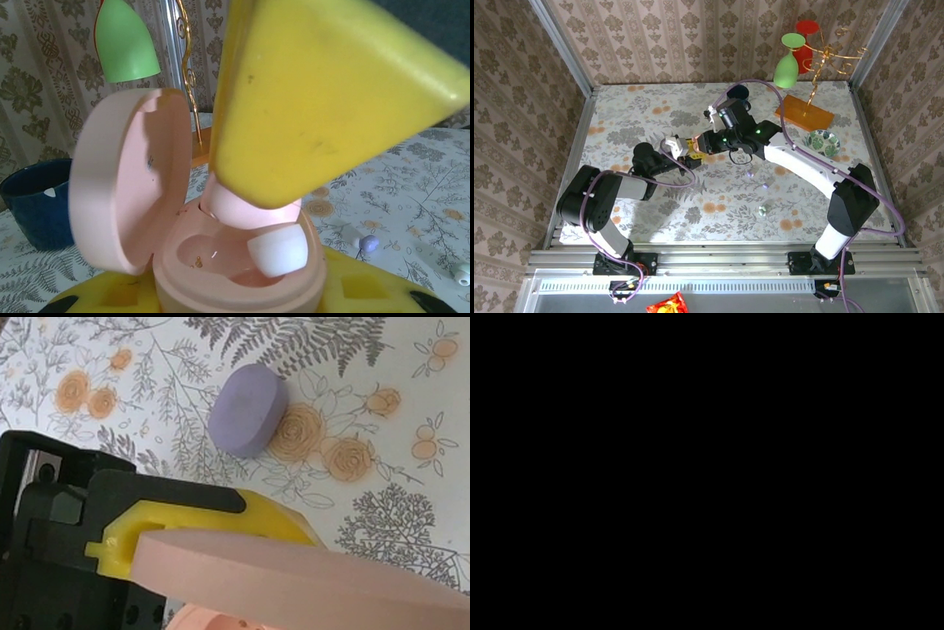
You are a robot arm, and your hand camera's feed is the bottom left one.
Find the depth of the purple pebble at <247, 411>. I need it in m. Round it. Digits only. 0.32
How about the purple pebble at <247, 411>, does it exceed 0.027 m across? Yes
